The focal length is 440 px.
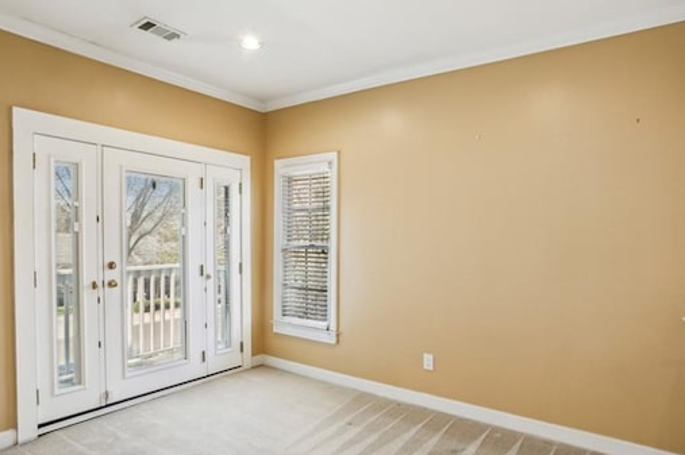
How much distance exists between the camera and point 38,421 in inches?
115

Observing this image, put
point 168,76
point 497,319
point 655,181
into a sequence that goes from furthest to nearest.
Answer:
point 168,76 > point 497,319 > point 655,181

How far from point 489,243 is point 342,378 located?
1821 mm

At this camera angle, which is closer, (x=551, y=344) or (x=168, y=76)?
(x=551, y=344)

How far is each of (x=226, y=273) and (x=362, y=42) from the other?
2.42 m

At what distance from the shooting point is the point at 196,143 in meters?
4.01

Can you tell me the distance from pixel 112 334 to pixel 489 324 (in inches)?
112

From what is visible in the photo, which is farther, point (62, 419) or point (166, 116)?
point (166, 116)

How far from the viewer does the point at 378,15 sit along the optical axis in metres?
2.81

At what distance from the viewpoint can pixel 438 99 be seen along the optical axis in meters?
3.53

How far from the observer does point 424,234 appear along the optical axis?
3550 mm

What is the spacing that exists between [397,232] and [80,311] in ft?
8.11

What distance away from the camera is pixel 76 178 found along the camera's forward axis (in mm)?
3199

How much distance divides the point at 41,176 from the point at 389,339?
112 inches

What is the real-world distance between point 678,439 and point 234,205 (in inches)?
150

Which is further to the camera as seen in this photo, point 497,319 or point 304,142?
point 304,142

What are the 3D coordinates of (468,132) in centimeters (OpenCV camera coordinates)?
(95, -71, 337)

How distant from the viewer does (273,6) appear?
2714 millimetres

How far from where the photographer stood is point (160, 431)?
3026 mm

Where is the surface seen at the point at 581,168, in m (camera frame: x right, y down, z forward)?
(1.55, -0.38, 2.89)

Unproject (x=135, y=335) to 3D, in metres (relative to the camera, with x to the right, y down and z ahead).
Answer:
(-1.67, 0.88, 3.57)

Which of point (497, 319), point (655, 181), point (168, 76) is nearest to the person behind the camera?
point (655, 181)

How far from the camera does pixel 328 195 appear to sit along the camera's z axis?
164 inches
